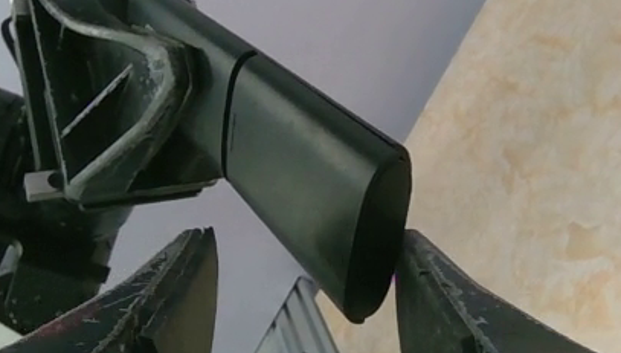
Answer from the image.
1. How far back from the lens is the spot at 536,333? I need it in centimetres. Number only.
8.9
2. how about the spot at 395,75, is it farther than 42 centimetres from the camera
yes
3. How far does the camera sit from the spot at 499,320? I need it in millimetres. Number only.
93
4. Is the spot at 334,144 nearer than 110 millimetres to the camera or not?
no
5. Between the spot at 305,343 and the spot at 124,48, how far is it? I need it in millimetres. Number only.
613
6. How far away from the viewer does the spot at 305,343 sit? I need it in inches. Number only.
30.5
